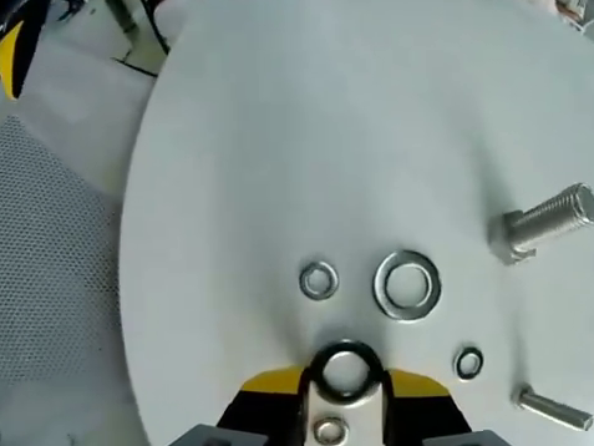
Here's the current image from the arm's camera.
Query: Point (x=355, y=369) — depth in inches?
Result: 4.2 inches
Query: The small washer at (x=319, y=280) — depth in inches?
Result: 4.9 inches
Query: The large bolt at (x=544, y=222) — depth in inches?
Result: 3.0 inches
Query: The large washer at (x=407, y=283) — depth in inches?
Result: 4.6 inches
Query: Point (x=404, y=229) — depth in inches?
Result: 4.9 inches
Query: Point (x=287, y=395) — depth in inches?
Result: 2.9 inches
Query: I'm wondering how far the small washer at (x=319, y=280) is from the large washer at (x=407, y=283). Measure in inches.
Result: 1.7 inches
